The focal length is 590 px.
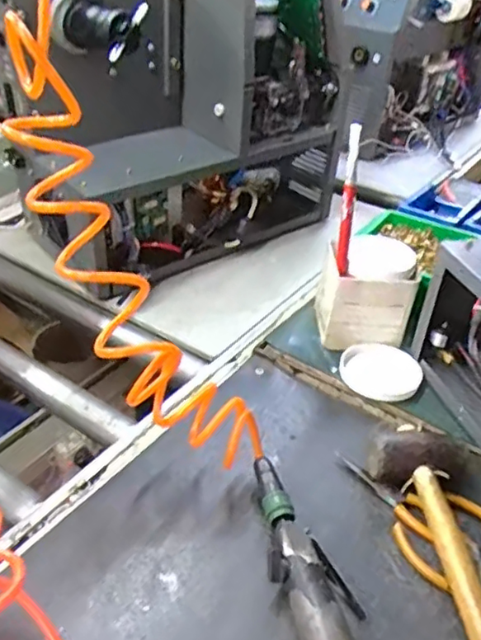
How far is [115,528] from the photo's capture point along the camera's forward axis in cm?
58.6

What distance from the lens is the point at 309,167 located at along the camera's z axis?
1.151 m

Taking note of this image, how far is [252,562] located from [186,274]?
1.798 ft

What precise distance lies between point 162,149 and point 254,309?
282mm

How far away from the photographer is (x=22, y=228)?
108.1 centimetres

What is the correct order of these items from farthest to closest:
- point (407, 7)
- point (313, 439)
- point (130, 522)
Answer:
point (407, 7) → point (313, 439) → point (130, 522)

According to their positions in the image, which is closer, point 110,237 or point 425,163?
point 110,237

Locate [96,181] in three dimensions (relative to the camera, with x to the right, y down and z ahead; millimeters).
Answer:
(-204, -197, 834)

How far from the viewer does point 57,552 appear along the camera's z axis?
22.33 inches

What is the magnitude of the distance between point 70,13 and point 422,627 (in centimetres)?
80.9

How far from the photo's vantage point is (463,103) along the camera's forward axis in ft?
5.327

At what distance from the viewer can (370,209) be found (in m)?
0.977

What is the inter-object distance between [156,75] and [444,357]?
0.609m

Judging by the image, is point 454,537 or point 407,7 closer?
point 454,537

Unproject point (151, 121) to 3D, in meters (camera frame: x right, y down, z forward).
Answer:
(-0.149, -0.331, 0.990)

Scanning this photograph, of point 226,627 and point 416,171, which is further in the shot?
point 416,171

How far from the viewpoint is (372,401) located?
73.3 cm

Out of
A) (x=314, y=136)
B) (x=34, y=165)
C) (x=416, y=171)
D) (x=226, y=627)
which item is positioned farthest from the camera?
(x=416, y=171)

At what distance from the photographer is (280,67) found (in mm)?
1088

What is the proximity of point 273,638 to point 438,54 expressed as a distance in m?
1.519

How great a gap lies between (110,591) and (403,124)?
1352 mm

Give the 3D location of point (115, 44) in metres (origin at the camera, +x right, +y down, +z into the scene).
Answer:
(-0.149, -0.325, 0.702)

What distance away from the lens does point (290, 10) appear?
3.307 ft
